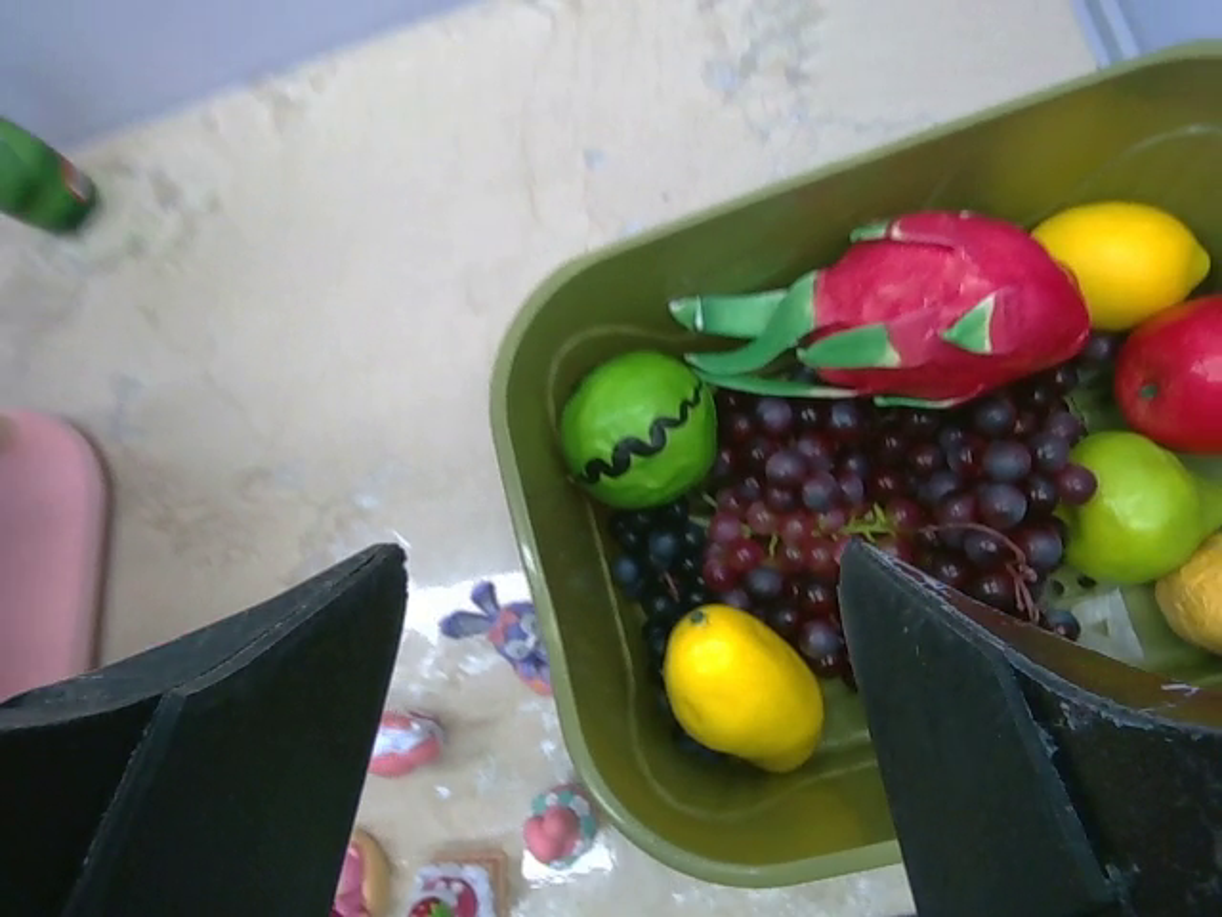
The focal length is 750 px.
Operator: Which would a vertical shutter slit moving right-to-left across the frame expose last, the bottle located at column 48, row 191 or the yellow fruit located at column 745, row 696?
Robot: the bottle
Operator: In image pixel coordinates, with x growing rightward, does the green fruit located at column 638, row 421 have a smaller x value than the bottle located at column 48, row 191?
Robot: no
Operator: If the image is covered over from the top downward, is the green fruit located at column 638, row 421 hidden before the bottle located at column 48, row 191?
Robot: no
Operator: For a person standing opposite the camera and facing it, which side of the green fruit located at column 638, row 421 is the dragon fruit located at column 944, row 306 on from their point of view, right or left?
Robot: left
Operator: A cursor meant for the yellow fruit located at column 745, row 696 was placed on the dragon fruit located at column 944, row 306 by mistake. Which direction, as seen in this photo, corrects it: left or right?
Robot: left
